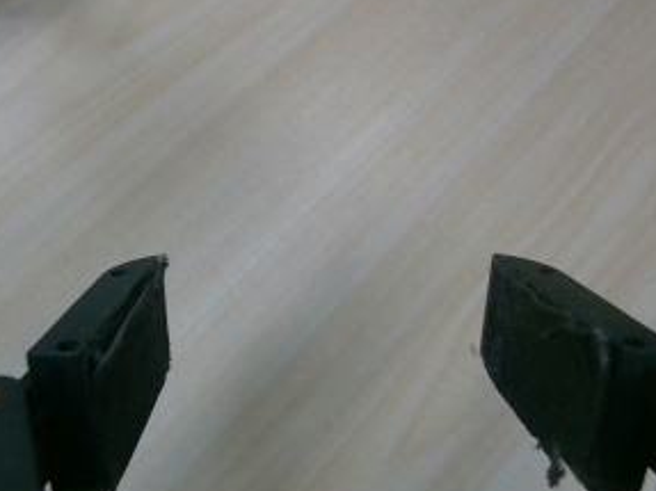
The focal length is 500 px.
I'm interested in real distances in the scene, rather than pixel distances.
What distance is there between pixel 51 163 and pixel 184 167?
4.8 cm

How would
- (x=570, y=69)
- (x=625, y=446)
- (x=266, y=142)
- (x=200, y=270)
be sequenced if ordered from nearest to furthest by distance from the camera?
(x=625, y=446) → (x=200, y=270) → (x=266, y=142) → (x=570, y=69)

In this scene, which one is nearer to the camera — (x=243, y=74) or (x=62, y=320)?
(x=62, y=320)

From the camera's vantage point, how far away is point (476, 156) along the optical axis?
0.184 metres

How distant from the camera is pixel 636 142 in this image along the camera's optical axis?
0.191m

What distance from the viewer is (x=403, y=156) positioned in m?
0.182

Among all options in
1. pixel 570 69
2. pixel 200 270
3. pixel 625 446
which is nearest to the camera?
pixel 625 446

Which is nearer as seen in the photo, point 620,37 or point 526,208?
point 526,208

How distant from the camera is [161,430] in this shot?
0.140 m

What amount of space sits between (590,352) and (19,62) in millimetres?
215

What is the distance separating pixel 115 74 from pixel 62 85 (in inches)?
0.81

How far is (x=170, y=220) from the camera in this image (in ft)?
0.544

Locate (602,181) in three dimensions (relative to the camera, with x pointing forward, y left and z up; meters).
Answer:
(0.183, -0.096, 0.023)

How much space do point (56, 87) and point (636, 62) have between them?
0.227m

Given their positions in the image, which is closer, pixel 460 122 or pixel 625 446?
pixel 625 446

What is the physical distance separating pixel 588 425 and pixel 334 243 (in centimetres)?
10.4

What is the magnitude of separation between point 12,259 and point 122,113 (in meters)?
0.066

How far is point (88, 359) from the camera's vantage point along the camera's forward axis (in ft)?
0.212

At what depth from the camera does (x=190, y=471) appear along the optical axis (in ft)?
0.449

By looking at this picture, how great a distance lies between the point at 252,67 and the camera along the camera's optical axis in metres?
0.193

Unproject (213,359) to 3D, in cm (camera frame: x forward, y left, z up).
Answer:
(14.9, 3.5, -3.5)

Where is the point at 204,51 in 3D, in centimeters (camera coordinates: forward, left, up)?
(19.5, 4.9, 7.7)

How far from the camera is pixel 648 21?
0.214m
